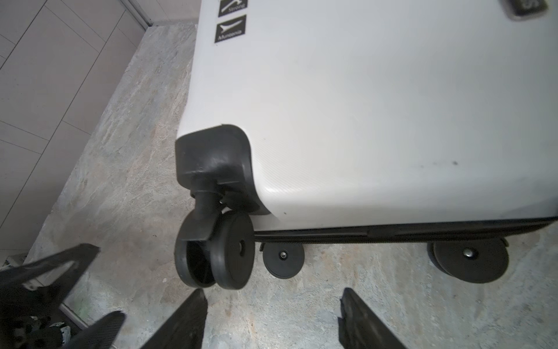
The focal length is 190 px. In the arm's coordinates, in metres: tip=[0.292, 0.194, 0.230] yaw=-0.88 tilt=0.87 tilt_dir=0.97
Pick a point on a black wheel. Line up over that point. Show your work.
Black wheel: pixel (283, 256)
Where the gripper would land: (312, 275)
Offset right in the image: about -0.034 m
Offset up in the image: about 0.024 m
Image right, in the arm's axes = (cos(yaw), sin(yaw)) = (cos(-0.88), sin(-0.88)) = (0.637, -0.771)
Image up, in the arm's axes = (-sin(yaw), cos(yaw)) = (0.771, 0.637)
Move = offset right * image right + offset up * image up = -0.034 * (0.637, -0.771) + 0.024 * (0.771, 0.637) = (-0.003, 0.042) m
Goal = tip + move = (0.292, 0.194) + (-0.003, 0.042) = (0.289, 0.236) m
Length of the move = sqrt((-0.003)^2 + 0.042^2) = 0.042 m
Lined up to begin with (within 0.02 m)? 0.042 >= 0.02, so no
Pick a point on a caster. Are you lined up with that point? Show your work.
Caster: pixel (475, 261)
Where the gripper would land: (312, 275)
Offset right in the image: about 0.179 m
Offset up in the image: about 0.017 m
Image right, in the arm's axes = (cos(yaw), sin(yaw)) = (cos(-0.88), sin(-0.88)) = (0.637, -0.771)
Image up, in the arm's axes = (-sin(yaw), cos(yaw)) = (0.771, 0.637)
Move = offset right * image right + offset up * image up = 0.179 * (0.637, -0.771) + 0.017 * (0.771, 0.637) = (0.127, -0.127) m
Goal = tip + move = (0.292, 0.194) + (0.127, -0.127) = (0.419, 0.067) m
Length of the move = sqrt(0.127^2 + (-0.127)^2) = 0.180 m
Lined up (within 0.02 m)? 0.180 >= 0.02, so no
